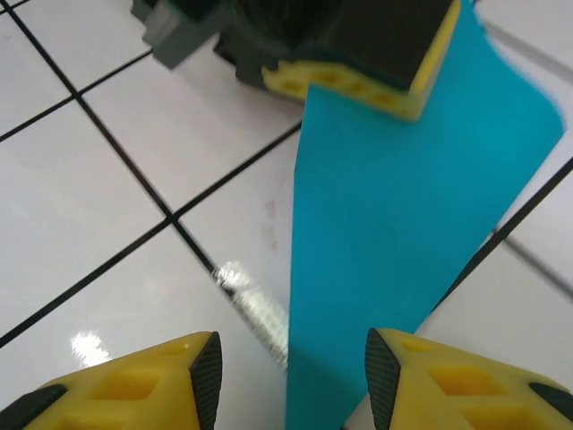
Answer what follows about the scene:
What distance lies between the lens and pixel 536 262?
14.2 cm

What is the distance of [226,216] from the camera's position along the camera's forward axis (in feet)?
0.518

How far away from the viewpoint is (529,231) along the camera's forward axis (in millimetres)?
148

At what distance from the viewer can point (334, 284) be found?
13.7cm

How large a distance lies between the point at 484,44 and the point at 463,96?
0.033 meters

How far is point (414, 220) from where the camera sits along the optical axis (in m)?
0.144

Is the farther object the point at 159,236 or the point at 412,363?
the point at 159,236

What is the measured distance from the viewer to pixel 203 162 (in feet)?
0.559

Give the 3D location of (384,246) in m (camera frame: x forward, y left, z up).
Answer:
(0.141, -0.039, -0.011)

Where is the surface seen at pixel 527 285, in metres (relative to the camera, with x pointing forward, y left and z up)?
(0.139, -0.096, -0.026)

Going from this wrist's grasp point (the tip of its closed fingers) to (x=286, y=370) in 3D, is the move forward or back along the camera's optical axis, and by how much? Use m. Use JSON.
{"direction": "forward", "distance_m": 0.037}

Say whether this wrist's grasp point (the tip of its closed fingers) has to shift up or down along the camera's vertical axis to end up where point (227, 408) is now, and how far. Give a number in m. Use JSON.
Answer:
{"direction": "down", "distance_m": 0.033}

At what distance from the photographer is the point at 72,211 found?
16.3cm

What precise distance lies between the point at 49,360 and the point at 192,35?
0.428 feet

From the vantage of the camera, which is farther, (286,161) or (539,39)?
(539,39)

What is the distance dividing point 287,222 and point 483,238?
8.2 centimetres

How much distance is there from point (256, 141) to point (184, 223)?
0.173 ft

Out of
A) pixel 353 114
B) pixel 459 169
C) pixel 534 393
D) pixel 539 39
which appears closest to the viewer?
pixel 534 393

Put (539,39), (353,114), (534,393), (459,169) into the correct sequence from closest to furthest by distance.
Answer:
(534,393), (353,114), (459,169), (539,39)

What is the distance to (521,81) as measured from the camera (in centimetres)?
16.3

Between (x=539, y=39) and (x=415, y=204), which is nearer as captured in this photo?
(x=415, y=204)

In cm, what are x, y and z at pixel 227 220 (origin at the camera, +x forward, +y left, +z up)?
(15.7, 2.6, -0.1)

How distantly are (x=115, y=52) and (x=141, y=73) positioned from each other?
0.026m

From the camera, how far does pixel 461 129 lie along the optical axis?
0.150 m

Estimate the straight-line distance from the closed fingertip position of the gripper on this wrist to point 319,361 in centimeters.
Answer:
4.1

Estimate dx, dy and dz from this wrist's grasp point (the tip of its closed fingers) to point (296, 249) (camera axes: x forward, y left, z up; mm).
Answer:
(45, -2, 22)

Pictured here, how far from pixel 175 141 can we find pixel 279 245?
7.7cm
